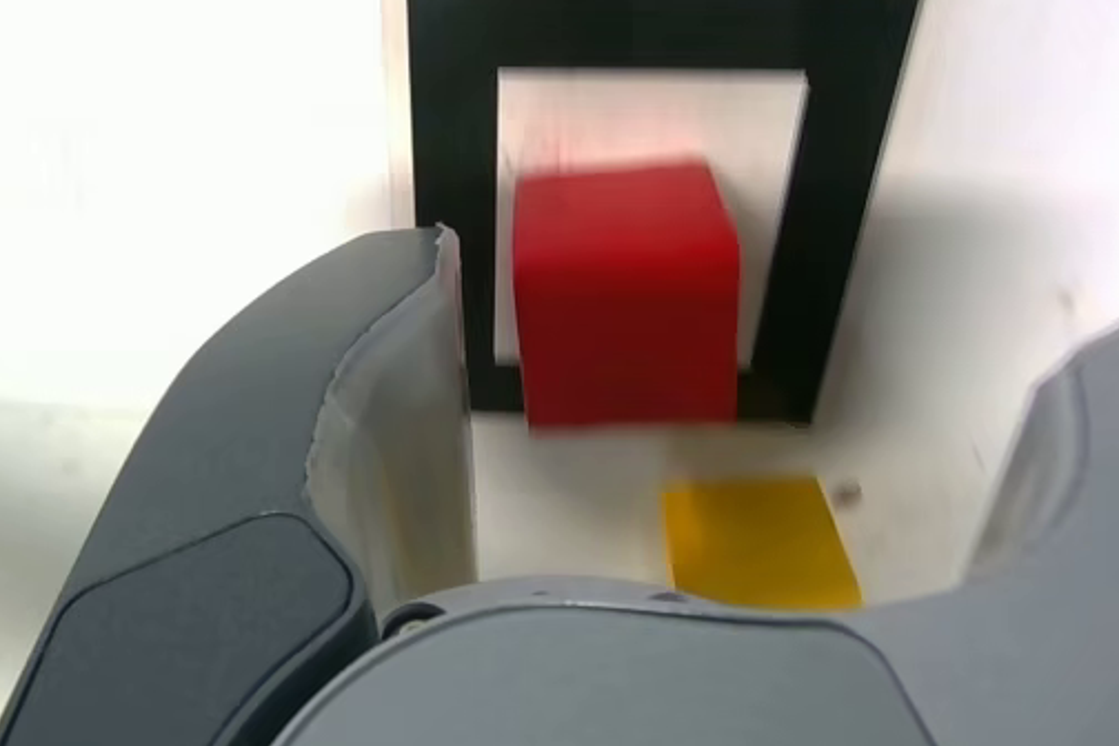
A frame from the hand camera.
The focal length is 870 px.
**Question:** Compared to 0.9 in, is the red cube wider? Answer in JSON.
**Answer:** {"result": true}

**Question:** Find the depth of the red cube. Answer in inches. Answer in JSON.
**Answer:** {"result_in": 5.9}

